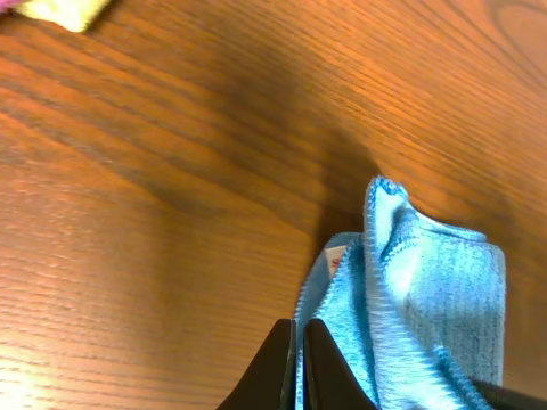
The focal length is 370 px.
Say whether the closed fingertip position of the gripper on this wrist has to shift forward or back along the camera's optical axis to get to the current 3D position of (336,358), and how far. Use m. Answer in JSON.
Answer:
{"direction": "back", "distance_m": 0.025}

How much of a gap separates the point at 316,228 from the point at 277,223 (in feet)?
0.083

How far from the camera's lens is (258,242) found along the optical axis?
0.678 feet

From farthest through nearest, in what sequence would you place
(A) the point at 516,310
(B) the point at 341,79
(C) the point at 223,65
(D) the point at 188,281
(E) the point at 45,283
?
(A) the point at 516,310 → (B) the point at 341,79 → (C) the point at 223,65 → (D) the point at 188,281 → (E) the point at 45,283

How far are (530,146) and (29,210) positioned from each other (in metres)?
0.370

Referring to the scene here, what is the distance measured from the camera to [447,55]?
0.285m

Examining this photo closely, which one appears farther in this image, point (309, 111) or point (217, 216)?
point (309, 111)

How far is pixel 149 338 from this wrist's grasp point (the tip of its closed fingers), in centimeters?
11.1

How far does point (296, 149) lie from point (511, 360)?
23.6cm

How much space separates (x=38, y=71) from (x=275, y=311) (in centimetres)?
16.6

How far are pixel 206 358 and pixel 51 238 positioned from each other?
0.092 m

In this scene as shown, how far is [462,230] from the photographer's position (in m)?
0.243

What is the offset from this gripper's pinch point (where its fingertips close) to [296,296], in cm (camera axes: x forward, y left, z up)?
(11.7, -0.9, -1.9)

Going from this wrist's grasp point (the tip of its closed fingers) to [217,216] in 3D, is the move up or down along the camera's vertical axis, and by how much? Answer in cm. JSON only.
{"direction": "up", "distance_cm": 2.8}

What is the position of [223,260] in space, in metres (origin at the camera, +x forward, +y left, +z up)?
(0.198, 0.026, -0.029)

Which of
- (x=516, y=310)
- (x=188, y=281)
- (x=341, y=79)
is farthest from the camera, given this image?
(x=516, y=310)

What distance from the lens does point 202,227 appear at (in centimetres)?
19.6

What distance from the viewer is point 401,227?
225 millimetres

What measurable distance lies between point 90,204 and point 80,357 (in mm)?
69

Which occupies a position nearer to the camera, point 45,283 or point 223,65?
point 45,283

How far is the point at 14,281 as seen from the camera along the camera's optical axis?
0.537 feet

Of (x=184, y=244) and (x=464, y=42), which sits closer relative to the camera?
(x=184, y=244)

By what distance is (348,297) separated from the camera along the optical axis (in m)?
0.204

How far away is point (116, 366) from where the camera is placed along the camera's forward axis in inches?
6.86

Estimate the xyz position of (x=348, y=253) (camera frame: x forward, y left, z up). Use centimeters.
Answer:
(20.9, -4.3, -2.8)

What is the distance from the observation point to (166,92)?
197 mm

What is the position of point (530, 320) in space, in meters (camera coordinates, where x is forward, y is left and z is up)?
(0.288, -0.211, -0.095)
